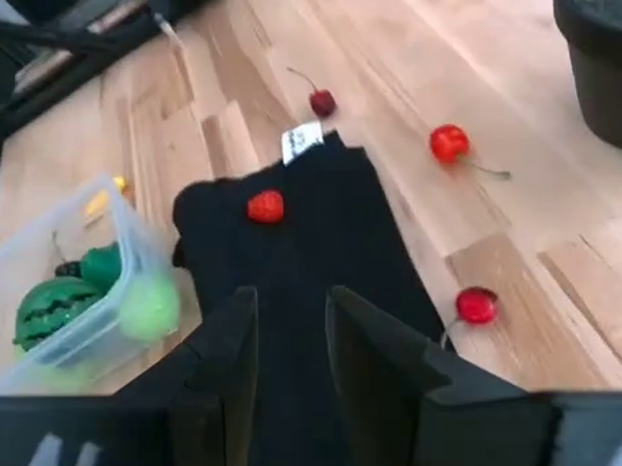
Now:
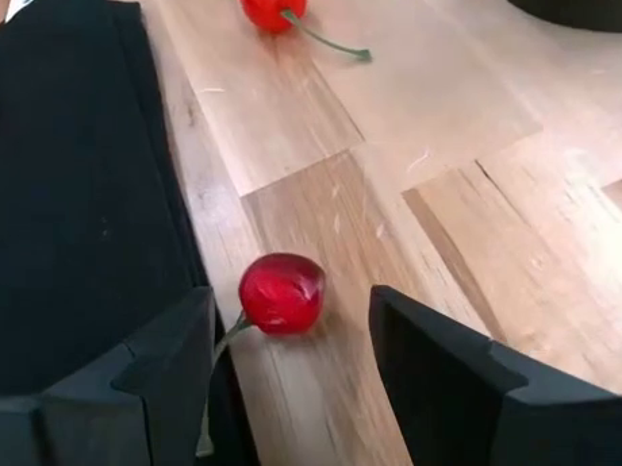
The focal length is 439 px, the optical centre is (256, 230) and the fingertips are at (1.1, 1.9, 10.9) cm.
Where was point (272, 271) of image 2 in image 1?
[471, 295]
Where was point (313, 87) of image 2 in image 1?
[477, 195]
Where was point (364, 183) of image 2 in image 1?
[513, 248]
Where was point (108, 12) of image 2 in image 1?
[348, 156]
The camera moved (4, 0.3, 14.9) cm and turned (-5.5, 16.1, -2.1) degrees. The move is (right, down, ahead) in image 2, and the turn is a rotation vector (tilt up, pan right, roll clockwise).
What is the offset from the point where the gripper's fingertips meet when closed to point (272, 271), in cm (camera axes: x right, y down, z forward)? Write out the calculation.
In image 1: (471, 295)
Lens distortion: small
With the camera's turn undone = (471, 295) rotated by (5.5, -16.1, 2.1) degrees = (331, 253)
Shift in x = 331 - 272 = 59 px
Pixels from centre = 331 - 256 = 75 px
Depth = (focal length · move right - pixels from centre · move ahead) / shift = (439 · 4 - 75 · 14.9) / 59 = (1756 - 1117.5) / 59 = 638.5 / 59 = 10.8 cm
Right of the camera = (x - centre x) · depth / focal length = (272 - 256) · 10.8 / 439 = 0.4 cm
Down from the camera = (y - centre y) · depth / focal length = (271 - 230) · 10.8 / 439 = 1.0 cm
From the fingertips = (right, down, depth) - fingertips = (0.4, 1.0, 10.8) - (1.1, 1.9, 10.9) = (-0.7, -0.9, -0.1) cm
If I closed now, would that point be between the fingertips? yes
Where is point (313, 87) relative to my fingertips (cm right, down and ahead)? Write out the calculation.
In image 1: (477, 195)
Lens distortion: small
With the camera's turn undone = (477, 195) rotated by (5.5, -16.1, 2.1) degrees = (342, 162)
Shift in y = 162 - 87 = 75 px
Pixels from centre = 162 - 230 = -68 px
Depth = (focal length · move down - pixels from centre · move ahead) / shift = (439 · 0.3 - (-68) · 14.9) / 75 = (131.7 - (-1013.2)) / 75 = 1144.9 / 75 = 15.3 cm
Right of the camera = (x - centre x) · depth / focal length = (313 - 256) · 15.3 / 439 = 2.0 cm
Down from the camera = (y - centre y) · depth / focal length = (87 - 230) · 15.3 / 439 = -5.0 cm
From the fingertips = (right, down, depth) - fingertips = (2.0, -5.0, 15.3) - (1.1, 1.9, 10.9) = (0.9, -6.9, 4.4) cm
If I closed now, would that point be between the fingertips? no
